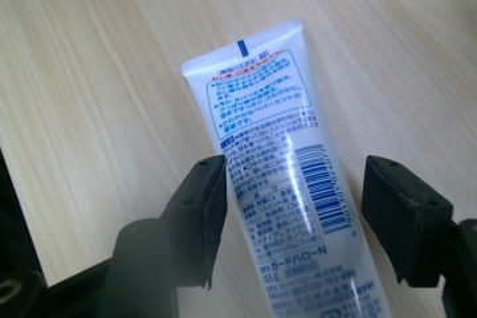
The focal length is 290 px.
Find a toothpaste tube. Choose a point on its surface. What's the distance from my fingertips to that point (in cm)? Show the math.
Where the fingertips would meet: pixel (292, 175), depth ≈ 11.2 cm
Toothpaste tube: pixel (252, 82), depth ≈ 13.0 cm
Ahead = object depth − fingertip depth = 13.0 − 11.2 = 1.8 cm
Right of the fingertips ≈ -1.7 cm
Down from the fingertips ≈ -4.1 cm
Distance = √(ahead² + right² + down²) = √(1.8² + (-1.7)² + (-4.1)²) = 4.8 cm
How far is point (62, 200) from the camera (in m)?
0.15
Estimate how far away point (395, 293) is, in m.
0.12
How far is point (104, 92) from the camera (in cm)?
15.7
